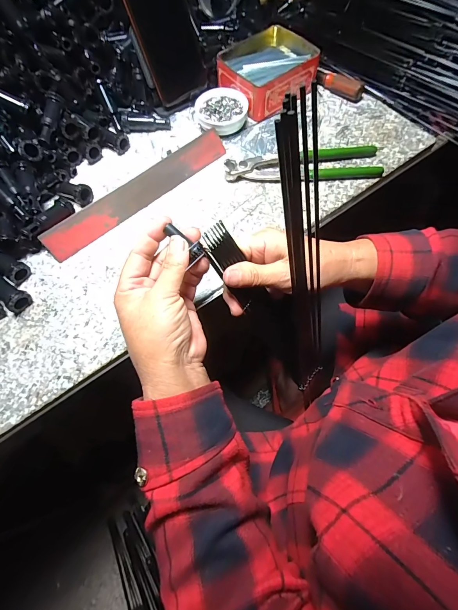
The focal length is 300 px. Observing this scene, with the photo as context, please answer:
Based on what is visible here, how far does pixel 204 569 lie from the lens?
0.679 ft

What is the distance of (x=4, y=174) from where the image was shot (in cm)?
36.7

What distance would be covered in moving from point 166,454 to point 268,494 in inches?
7.70

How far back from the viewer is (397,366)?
0.893 ft

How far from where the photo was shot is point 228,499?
0.709 ft

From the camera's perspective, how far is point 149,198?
0.391 m

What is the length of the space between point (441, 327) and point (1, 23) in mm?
577

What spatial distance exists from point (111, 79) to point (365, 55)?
382 mm

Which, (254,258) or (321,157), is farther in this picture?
(321,157)

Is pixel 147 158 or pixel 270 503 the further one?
pixel 147 158

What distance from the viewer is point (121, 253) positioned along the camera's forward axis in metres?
0.364

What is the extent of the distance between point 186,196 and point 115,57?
23.4cm

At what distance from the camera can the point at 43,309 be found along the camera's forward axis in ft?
1.109

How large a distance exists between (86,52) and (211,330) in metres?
0.433

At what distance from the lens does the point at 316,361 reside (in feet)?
1.583

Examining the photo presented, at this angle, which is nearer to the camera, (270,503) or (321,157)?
(270,503)

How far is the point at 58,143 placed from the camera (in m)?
0.392

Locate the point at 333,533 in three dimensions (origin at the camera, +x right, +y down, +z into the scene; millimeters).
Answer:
(53, 118, 156)

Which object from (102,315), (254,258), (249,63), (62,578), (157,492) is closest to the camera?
(157,492)

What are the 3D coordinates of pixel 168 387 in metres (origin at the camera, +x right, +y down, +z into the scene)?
(-0.044, 0.060, 0.220)

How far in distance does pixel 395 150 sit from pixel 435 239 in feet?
0.621

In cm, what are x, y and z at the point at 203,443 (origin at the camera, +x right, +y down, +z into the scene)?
(-1.9, 10.1, 22.1)

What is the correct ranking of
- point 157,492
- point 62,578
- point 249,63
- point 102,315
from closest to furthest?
point 157,492, point 102,315, point 249,63, point 62,578
